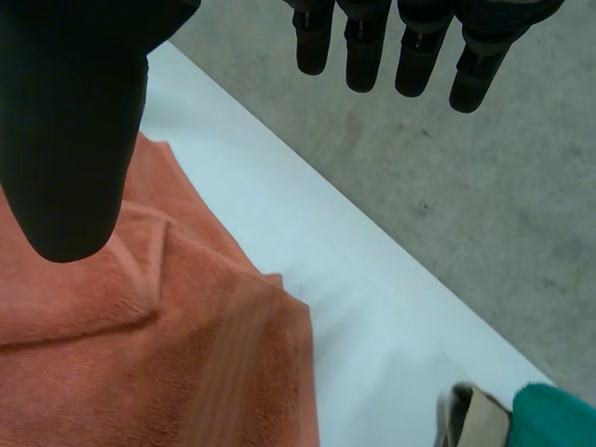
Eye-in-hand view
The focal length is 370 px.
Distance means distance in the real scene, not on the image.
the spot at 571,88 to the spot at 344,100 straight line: 12.6 in
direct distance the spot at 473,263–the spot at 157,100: 21.9 in
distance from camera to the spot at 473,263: 22.3 in
